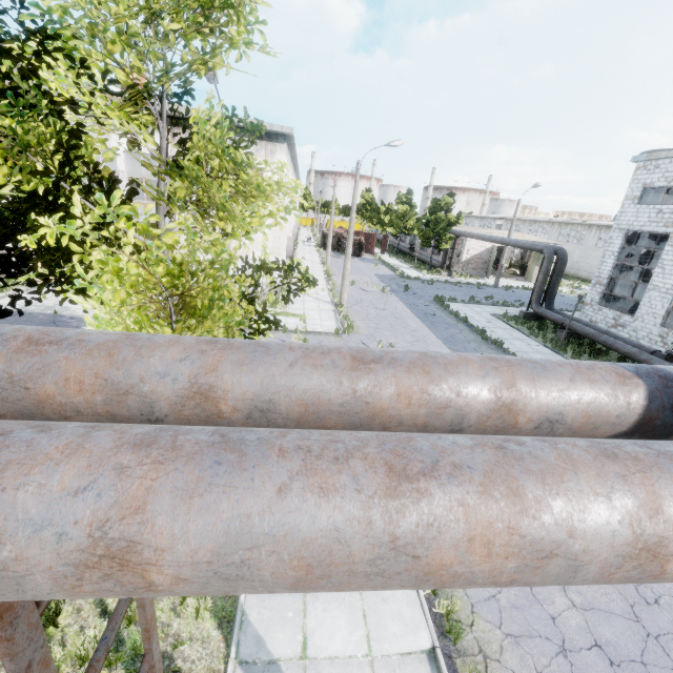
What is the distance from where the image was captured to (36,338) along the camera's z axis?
1917 mm

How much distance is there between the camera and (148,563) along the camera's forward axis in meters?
1.04

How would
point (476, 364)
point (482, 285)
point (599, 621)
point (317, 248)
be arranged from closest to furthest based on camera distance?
point (476, 364) < point (599, 621) < point (482, 285) < point (317, 248)

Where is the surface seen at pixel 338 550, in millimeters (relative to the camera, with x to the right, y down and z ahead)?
(5, 709, 1115)

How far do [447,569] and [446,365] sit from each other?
1.24 meters

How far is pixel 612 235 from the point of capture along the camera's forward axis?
23031 millimetres

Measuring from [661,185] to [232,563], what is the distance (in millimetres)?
29037

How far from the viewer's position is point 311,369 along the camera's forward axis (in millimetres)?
2029

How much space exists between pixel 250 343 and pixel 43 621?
6.45m

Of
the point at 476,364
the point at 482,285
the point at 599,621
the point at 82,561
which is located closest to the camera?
the point at 82,561

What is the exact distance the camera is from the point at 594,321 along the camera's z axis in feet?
78.6

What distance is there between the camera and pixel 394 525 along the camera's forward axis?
1.15 m

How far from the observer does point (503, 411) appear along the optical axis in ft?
7.05

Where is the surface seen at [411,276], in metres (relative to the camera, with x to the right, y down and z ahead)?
(8.47, -6.81, 37.91)

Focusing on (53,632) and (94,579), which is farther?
(53,632)

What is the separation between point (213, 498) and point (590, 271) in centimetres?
6205

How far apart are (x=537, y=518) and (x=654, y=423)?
1.81 m

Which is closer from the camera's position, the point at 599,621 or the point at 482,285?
the point at 599,621

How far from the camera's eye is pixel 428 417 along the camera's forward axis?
211 centimetres

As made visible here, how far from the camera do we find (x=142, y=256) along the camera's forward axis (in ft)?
14.8

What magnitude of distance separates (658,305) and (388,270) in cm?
2440

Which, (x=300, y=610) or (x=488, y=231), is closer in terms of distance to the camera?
(x=300, y=610)

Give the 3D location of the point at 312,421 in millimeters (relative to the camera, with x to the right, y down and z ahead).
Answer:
(-145, 517, 2057)
